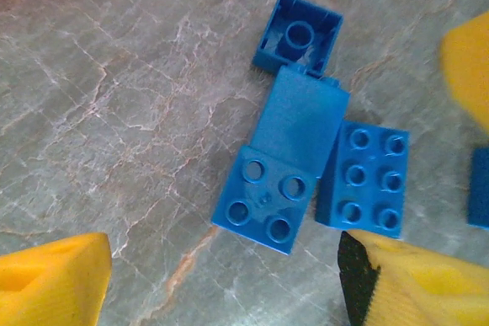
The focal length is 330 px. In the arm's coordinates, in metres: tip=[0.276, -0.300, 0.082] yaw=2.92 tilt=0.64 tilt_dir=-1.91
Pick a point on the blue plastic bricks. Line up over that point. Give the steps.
Blue plastic bricks: at (266, 196)
Where the gripper would land: (209, 224)
Offset right in the picture ≈ 0.019 m
Offset up in the picture ≈ 0.015 m
Picture right, in the arm's axes = (cos(yaw), sin(yaw)) = (cos(2.92), sin(2.92)) = (-0.976, 0.220)
Picture up, in the arm's axes = (-sin(yaw), cos(yaw)) = (-0.220, -0.976)
Move = offset right × picture right + offset up × picture up = 0.019 × (-0.976, 0.220) + 0.015 × (-0.220, -0.976) = (-0.022, -0.010) m
Goal = tip + move = (0.276, -0.300) + (-0.022, -0.010) = (0.254, -0.310) m
Length of the move = √((-0.022)² + (-0.010)²) = 0.024 m
Lined up to begin with (within 0.02 m)? 0.024 ≥ 0.02, so no
